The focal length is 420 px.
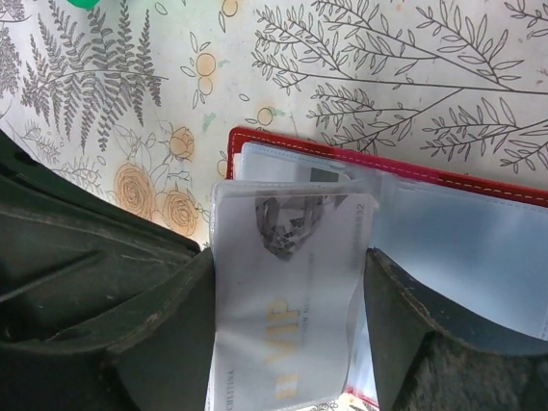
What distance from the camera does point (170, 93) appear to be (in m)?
0.222

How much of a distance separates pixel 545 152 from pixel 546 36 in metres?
0.035

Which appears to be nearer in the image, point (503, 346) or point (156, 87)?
point (503, 346)

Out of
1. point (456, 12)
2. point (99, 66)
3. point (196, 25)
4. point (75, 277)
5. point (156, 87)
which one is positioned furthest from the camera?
point (99, 66)

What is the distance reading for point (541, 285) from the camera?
0.423 ft

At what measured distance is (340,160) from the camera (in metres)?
0.171

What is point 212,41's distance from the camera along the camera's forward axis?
0.199 metres

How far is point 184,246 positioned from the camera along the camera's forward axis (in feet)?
0.523

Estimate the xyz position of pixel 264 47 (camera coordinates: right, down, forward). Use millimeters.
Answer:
(-4, -69, 182)

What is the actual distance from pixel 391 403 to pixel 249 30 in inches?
6.18

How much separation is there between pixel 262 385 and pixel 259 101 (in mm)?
119

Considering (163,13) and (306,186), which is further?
(163,13)

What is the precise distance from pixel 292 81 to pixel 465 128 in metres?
0.074

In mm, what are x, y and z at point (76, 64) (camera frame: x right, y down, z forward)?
(-124, -89, 267)

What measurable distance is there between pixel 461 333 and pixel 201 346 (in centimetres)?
7.1

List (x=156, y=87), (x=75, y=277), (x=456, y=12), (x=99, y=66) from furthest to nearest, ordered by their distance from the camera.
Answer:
(x=99, y=66), (x=156, y=87), (x=75, y=277), (x=456, y=12)

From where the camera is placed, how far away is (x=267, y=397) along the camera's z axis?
15.3 centimetres

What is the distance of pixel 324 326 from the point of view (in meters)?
0.150

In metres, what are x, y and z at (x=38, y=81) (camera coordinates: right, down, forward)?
(-0.165, -0.087, 0.298)

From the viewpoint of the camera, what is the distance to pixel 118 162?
261mm

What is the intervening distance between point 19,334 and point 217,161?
0.111 m

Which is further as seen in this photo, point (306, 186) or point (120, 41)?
point (120, 41)

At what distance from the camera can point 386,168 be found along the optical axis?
0.158 meters
